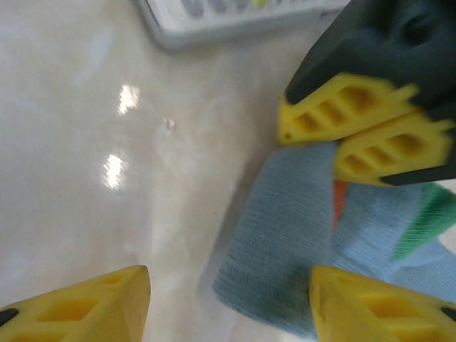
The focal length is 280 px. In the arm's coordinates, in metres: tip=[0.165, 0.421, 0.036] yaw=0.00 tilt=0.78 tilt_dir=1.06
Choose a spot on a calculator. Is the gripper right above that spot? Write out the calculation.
Calculator: pixel (179, 23)
Where the gripper would land: (220, 276)
Offset right in the image: about -0.019 m
Offset up in the image: about 0.096 m
Image right, in the arm's axes = (cos(yaw), sin(yaw)) = (cos(0.00), sin(0.00)) = (1.000, 0.000)
Image up, in the arm's axes = (-sin(yaw), cos(yaw)) = (0.000, 1.000)
Move = offset right * image right + offset up * image up = -0.019 * (1.000, 0.000) + 0.096 * (0.000, 1.000) = (-0.019, 0.096) m
New position = tip + move = (0.165, 0.421) + (-0.019, 0.096) = (0.146, 0.517) m
Distance to move = sqrt((-0.019)^2 + 0.096^2) = 0.098 m
Lined up (within 0.02 m)? 0.098 >= 0.02, so no
